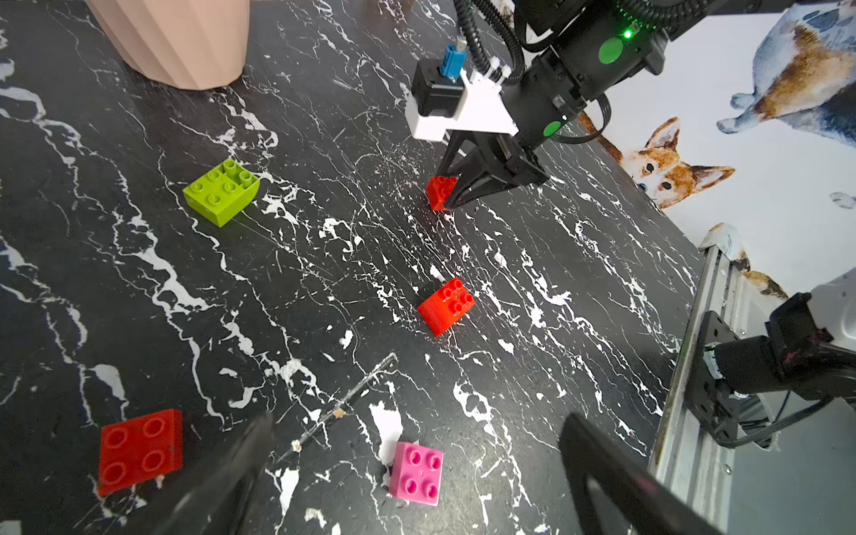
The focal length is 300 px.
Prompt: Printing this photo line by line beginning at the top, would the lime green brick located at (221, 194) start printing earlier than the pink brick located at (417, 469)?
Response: yes

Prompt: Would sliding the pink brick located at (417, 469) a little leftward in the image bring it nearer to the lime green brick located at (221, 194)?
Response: yes

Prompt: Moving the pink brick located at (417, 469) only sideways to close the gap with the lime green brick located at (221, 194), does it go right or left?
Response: left

